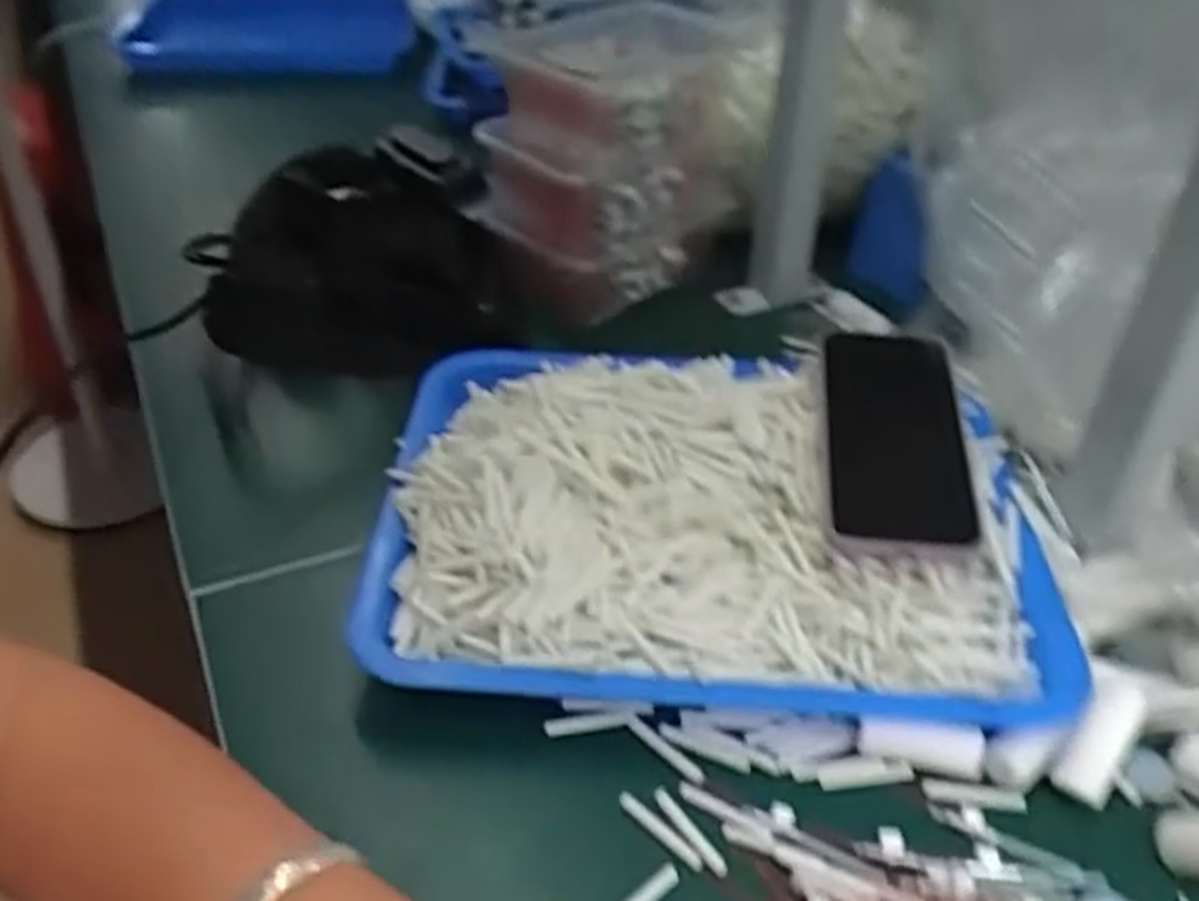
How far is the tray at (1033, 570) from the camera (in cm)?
53.5
